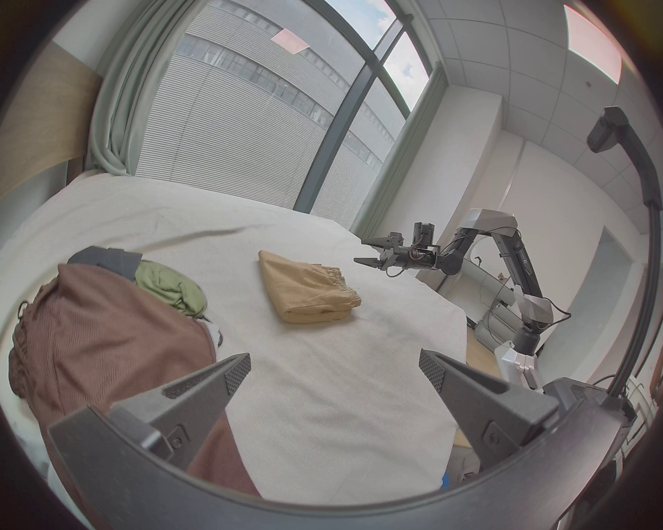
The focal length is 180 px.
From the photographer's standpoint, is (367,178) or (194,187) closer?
(194,187)

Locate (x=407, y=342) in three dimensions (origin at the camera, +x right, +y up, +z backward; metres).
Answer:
(0.217, -0.219, -0.462)

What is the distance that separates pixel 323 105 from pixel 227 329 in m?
1.674

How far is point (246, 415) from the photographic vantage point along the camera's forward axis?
0.546 ft

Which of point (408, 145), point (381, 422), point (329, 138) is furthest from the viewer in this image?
point (408, 145)

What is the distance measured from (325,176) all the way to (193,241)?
4.369 feet

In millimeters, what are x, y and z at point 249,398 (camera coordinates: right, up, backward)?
(-107, -175, -189)

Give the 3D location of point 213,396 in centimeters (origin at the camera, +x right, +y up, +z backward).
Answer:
(-4.9, -5.5, -5.5)

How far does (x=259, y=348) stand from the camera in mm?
264

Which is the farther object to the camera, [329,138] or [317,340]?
[329,138]

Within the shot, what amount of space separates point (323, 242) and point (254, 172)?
799 millimetres

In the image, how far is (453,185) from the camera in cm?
175.5

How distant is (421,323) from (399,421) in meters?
0.436

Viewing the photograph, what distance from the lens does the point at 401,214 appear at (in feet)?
7.030

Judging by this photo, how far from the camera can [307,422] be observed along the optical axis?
190 mm

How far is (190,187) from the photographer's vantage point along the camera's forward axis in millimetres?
794

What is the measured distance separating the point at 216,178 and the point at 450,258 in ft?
4.390

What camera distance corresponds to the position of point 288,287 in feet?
1.240

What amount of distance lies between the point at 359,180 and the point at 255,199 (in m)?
1.094

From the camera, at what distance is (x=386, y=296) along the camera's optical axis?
0.674m

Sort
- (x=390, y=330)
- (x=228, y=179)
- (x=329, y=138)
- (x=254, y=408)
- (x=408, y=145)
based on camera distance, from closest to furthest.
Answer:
(x=254, y=408), (x=390, y=330), (x=228, y=179), (x=329, y=138), (x=408, y=145)

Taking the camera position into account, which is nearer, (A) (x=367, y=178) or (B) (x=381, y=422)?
(B) (x=381, y=422)

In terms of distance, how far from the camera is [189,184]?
885 millimetres
